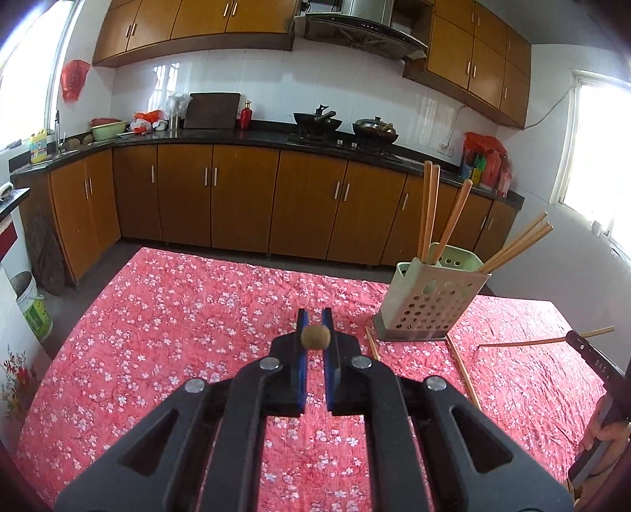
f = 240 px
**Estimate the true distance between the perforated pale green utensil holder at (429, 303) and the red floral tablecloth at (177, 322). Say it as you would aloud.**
fourteen inches

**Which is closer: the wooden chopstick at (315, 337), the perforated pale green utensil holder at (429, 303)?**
the wooden chopstick

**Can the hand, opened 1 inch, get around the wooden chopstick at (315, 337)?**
yes

